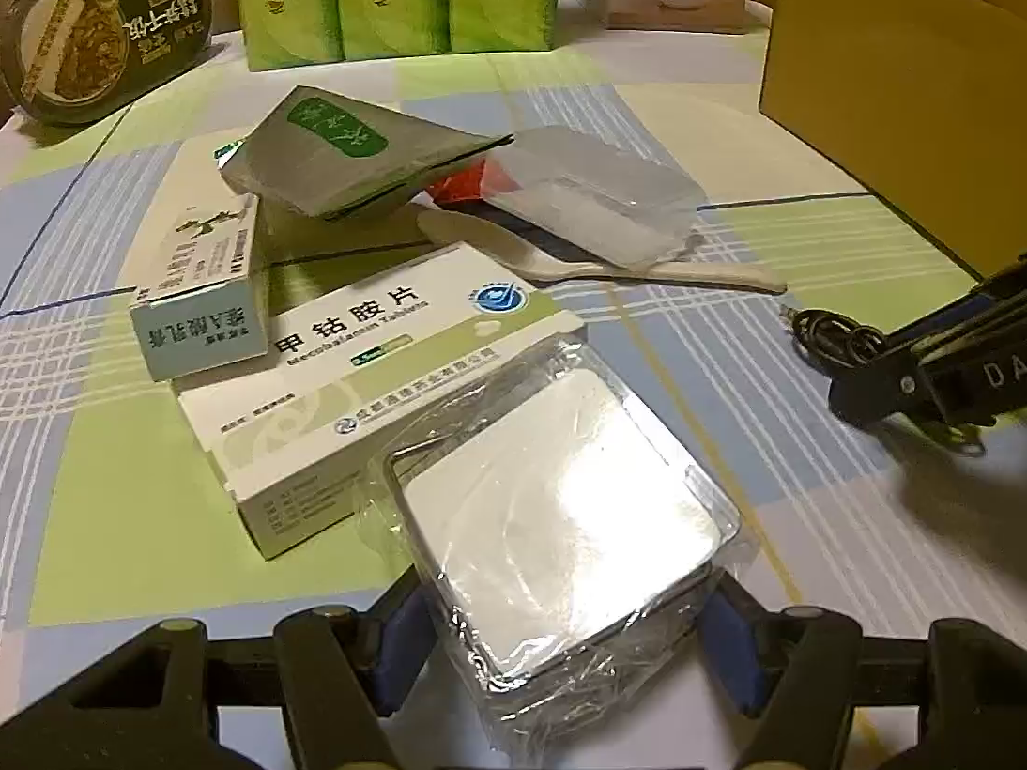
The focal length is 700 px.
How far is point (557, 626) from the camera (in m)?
0.130
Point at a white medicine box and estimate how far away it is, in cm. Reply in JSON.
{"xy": [378, 377], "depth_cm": 20.0}
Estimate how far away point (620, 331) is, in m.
0.262
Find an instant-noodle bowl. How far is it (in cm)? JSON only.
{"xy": [106, 38], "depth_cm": 39.6}
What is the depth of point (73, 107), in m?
0.385
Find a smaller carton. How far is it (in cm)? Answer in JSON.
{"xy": [205, 283], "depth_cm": 18.0}
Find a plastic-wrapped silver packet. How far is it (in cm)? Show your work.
Position in the image: (557, 508)
Opposite edges: (472, 385), (647, 678)
Span in pixels = sqrt((647 - 472)^2 + (678 - 385)^2) = 341 px
Real span ≈ 7.7 cm
Depth = focal length * real span / span in pixels = 700 * 7.7 / 341 = 15.8 cm
